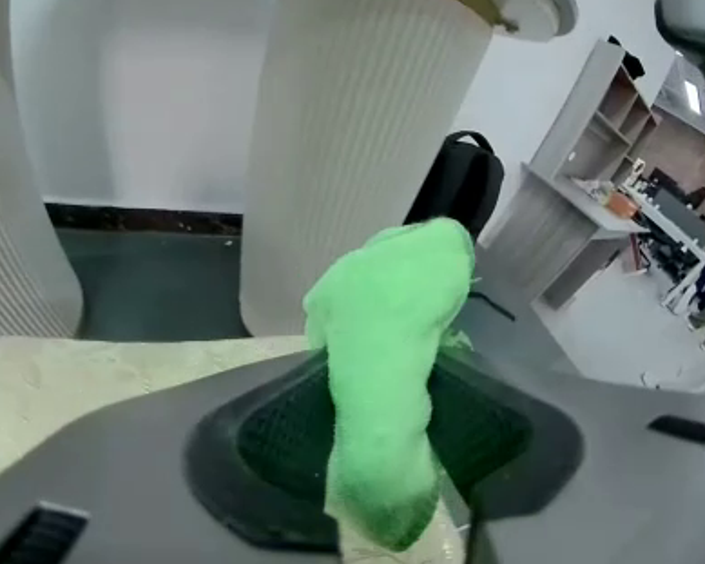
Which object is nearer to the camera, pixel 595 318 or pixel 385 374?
pixel 385 374

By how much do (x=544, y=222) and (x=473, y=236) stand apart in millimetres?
502

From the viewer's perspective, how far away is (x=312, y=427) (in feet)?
0.324

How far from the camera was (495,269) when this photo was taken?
3.583 ft

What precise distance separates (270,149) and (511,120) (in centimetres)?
89.5

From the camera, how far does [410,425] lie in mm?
98

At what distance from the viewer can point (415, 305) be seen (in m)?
0.095

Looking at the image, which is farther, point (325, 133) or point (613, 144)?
point (613, 144)

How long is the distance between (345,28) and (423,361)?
0.867ft

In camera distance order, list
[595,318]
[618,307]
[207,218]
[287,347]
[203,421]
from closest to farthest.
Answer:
[203,421] < [287,347] < [207,218] < [618,307] < [595,318]

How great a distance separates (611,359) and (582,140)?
124.0cm

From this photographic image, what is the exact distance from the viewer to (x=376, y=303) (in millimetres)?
95

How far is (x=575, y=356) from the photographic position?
1339mm

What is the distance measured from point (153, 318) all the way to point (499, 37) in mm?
1182

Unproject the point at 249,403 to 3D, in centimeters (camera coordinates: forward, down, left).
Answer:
(7.4, 3.4, 2.8)

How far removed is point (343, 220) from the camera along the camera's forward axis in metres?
0.347

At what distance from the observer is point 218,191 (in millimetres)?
701

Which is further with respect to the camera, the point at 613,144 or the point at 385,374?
the point at 613,144

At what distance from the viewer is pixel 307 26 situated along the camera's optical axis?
0.185 metres

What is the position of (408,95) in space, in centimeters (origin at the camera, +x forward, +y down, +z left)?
(22.3, -18.2, -5.4)

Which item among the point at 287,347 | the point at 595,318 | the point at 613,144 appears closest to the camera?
the point at 287,347

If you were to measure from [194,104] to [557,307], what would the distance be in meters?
1.973

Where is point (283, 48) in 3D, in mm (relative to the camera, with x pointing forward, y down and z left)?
(213, -236, 77)
